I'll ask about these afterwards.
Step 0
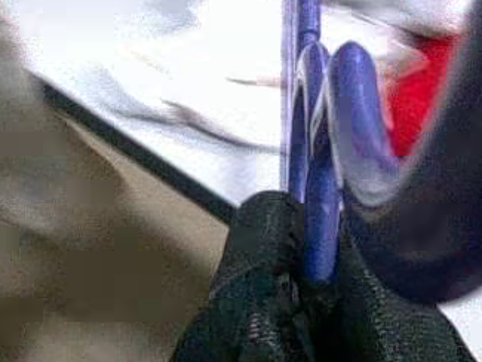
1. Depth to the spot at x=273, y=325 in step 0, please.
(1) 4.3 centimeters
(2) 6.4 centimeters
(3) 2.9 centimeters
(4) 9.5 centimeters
(2) 6.4 centimeters
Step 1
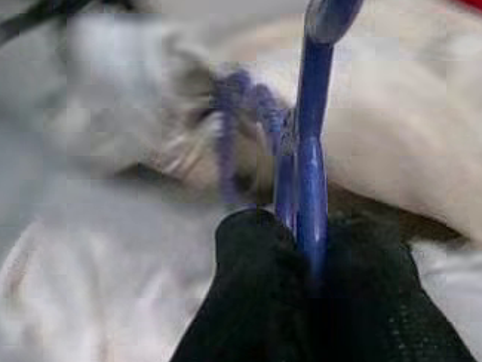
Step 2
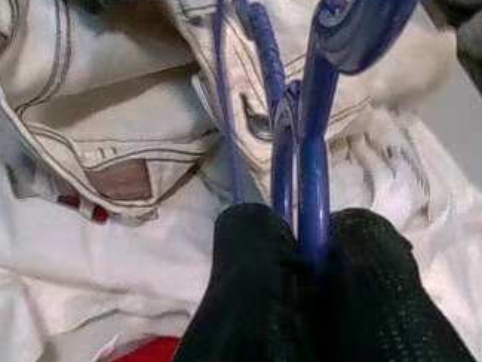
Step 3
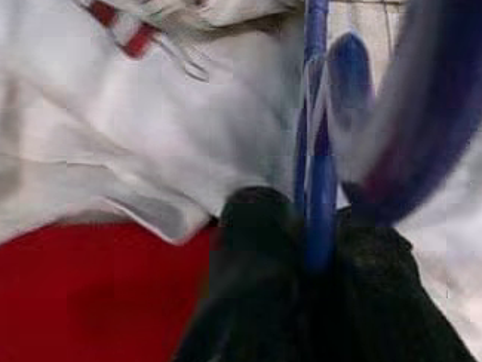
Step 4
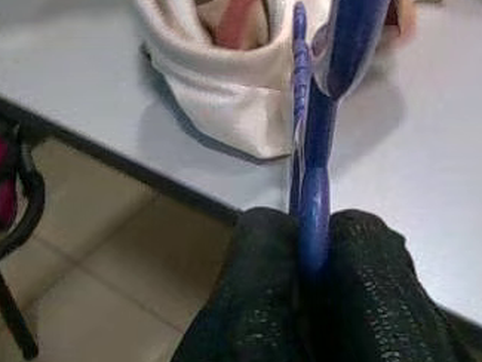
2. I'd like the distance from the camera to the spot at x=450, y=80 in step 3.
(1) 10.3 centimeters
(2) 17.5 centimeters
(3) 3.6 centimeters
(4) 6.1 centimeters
(4) 6.1 centimeters
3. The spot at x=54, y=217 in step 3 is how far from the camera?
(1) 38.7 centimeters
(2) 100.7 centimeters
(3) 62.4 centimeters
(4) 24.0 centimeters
(4) 24.0 centimeters
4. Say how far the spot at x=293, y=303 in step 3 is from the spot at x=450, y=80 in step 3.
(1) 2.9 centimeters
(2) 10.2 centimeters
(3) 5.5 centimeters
(1) 2.9 centimeters
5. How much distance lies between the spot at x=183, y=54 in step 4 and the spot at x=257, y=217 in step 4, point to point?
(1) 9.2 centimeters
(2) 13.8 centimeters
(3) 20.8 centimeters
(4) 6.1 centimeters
(3) 20.8 centimeters
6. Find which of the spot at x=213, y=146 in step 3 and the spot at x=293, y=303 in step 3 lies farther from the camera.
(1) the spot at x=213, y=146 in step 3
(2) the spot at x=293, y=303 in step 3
(1) the spot at x=213, y=146 in step 3
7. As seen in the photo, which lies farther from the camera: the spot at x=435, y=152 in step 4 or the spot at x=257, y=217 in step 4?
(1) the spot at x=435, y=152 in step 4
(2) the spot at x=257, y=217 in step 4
(1) the spot at x=435, y=152 in step 4
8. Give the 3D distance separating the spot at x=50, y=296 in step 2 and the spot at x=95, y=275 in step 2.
2.4 centimeters.
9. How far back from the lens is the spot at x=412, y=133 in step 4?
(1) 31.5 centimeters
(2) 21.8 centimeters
(1) 31.5 centimeters
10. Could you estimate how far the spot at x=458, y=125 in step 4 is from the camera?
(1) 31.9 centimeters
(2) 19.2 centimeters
(1) 31.9 centimeters
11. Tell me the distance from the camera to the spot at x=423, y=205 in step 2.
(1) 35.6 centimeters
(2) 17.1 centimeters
(1) 35.6 centimeters
